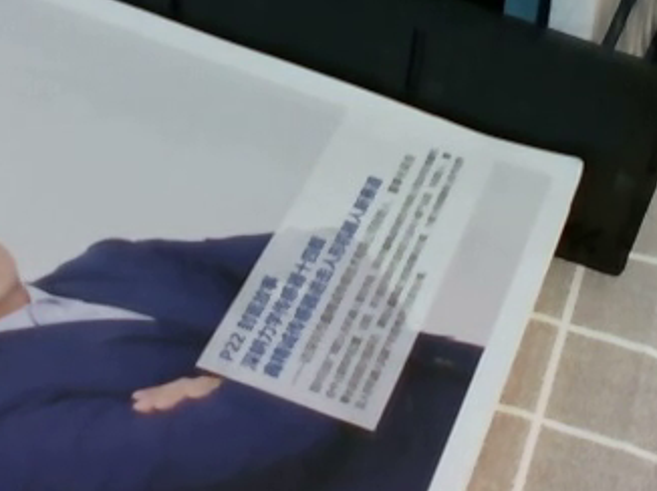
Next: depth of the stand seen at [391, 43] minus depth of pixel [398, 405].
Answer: Something like 0.053 m.
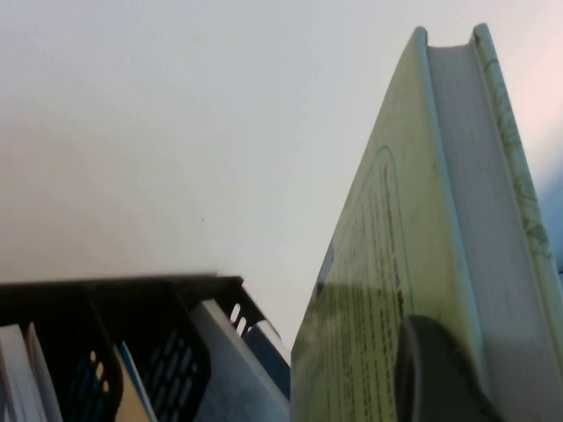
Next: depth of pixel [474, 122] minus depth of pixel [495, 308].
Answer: Something like 0.026 m.
